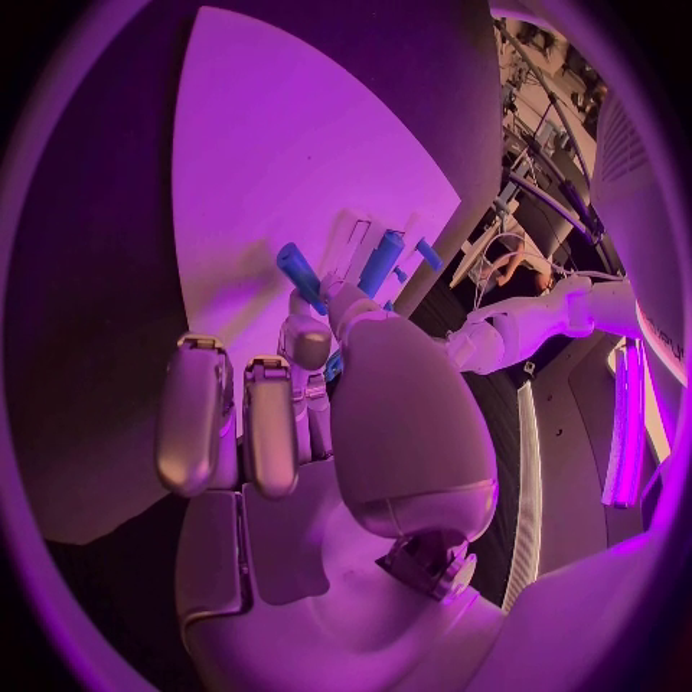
Depth reading at point (345,139)? Reply in plain English.
Answer: The range from the camera to point (345,139) is 9.0 centimetres.
how far away is point (384,205) from the camera in this shot
Reply in plain English.
Answer: Point (384,205) lies at roughly 15.8 centimetres from the camera.
What depth does the camera see point (394,180) at? Reply in plain English.
Answer: The distance between the lens and point (394,180) is 14.1 centimetres.
For this image, determine the depth of point (486,201). Reply in plain English.
Answer: Along the camera's viewing axis, point (486,201) is 40.7 centimetres out.
What's the z-distance of point (271,293) from the camera? Reply in plain English.
Answer: Point (271,293) appears at a camera distance of 14.2 centimetres.
Quick one: depth of point (387,192)? Reply in plain English.
Answer: The z-distance from the camera to point (387,192) is 14.7 centimetres.
How far apart, point to point, are point (345,139) and point (271,293)? Reply in plain English.
Answer: Point (345,139) and point (271,293) sit about 10.1 centimetres from each other.
